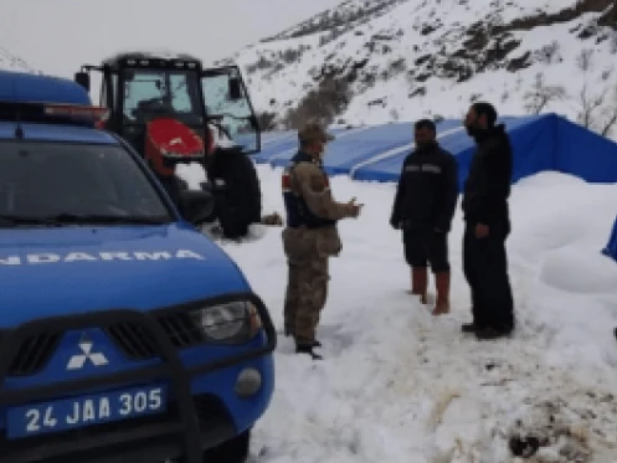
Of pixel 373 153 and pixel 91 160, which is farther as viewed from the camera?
pixel 373 153

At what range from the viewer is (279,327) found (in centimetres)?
537

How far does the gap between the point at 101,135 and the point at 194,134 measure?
6240 mm

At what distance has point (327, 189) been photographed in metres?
4.60

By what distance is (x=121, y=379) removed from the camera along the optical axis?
92.8 inches

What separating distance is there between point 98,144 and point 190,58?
7818mm

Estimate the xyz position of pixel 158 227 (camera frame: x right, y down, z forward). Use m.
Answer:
(-0.79, -0.02, 3.39)

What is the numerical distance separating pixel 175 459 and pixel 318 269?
235cm

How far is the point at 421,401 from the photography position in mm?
3867

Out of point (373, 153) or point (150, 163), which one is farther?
point (373, 153)

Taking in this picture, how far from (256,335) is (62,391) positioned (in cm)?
84

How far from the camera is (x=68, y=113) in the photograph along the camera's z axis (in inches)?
265

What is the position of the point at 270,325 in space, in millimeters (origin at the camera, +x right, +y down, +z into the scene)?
(-171, 434, 2897)

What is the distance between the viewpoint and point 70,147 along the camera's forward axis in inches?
154

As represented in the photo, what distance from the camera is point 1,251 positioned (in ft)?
9.05

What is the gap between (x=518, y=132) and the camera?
11.8 meters

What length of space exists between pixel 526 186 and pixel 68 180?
31.8ft

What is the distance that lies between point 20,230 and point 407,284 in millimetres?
4216

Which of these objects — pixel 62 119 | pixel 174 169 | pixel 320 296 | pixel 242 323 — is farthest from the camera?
pixel 174 169

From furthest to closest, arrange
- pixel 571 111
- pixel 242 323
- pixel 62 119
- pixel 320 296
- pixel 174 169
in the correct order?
1. pixel 571 111
2. pixel 174 169
3. pixel 62 119
4. pixel 320 296
5. pixel 242 323

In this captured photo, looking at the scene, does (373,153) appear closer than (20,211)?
No

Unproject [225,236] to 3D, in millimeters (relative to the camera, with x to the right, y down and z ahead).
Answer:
(-1167, 70, 9034)

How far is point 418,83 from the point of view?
39631mm
